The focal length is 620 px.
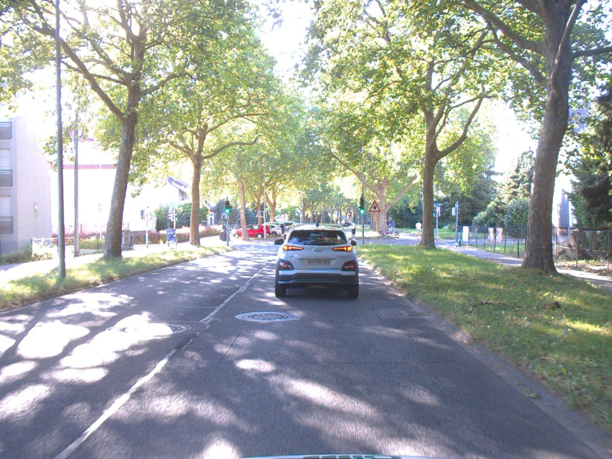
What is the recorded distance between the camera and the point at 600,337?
24.1 ft

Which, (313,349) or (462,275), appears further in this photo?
(462,275)

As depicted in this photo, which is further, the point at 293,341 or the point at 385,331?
the point at 385,331

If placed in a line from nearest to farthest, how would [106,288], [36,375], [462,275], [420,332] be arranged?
[36,375]
[420,332]
[106,288]
[462,275]

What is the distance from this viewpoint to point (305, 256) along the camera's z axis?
41.9 feet

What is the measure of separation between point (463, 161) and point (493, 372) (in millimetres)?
31982

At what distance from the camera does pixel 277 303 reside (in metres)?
12.4

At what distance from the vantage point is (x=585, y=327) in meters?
8.26

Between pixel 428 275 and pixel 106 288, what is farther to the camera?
pixel 428 275

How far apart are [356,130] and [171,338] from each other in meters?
27.1

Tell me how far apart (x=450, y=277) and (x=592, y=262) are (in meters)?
12.8

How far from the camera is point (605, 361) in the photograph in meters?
6.30

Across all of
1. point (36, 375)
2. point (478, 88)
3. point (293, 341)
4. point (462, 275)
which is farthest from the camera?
point (478, 88)

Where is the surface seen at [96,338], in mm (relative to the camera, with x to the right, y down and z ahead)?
(-2927, 1449, 8703)

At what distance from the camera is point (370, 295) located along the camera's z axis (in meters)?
14.0

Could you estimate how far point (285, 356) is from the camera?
7474mm

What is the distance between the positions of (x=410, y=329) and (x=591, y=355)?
3264mm

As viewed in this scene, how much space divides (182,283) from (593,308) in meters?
10.3

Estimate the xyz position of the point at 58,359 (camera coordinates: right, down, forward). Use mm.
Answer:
(-2909, 1453, 7335)

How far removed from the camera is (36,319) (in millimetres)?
10309

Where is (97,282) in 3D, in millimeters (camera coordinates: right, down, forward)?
(-5322, 1276, 15889)

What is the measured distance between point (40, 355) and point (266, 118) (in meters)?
36.5

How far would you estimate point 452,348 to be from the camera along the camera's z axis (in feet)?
25.7
